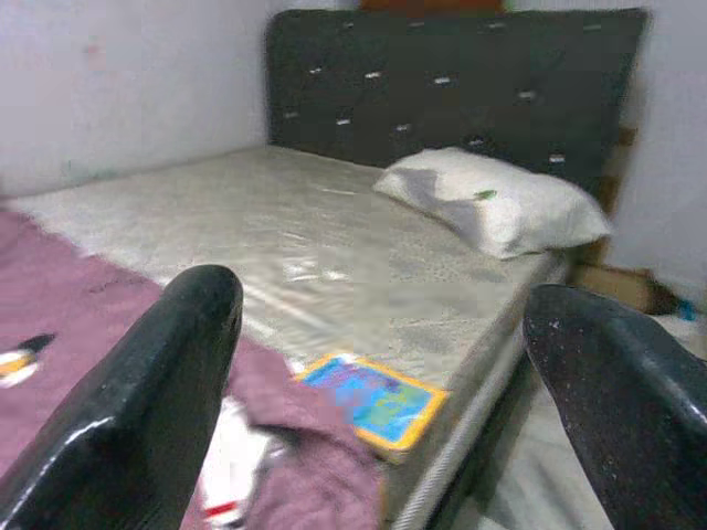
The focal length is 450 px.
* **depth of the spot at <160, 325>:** 2.8 inches
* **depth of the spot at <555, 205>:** 42.3 inches
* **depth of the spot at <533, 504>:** 36.2 inches
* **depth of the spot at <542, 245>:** 42.3 inches
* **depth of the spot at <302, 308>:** 31.9 inches
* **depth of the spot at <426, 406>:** 23.4 inches
